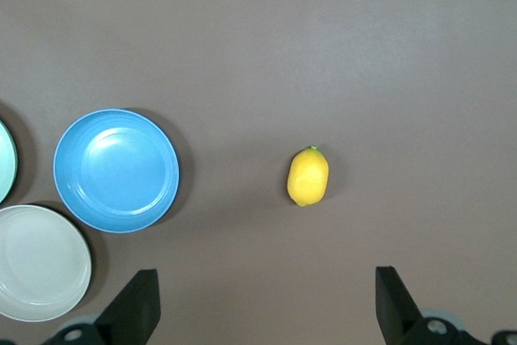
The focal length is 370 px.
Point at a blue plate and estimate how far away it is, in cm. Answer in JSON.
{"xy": [115, 161], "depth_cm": 58.8}
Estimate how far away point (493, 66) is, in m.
0.572
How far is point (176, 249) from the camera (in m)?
0.614
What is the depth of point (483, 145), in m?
0.587
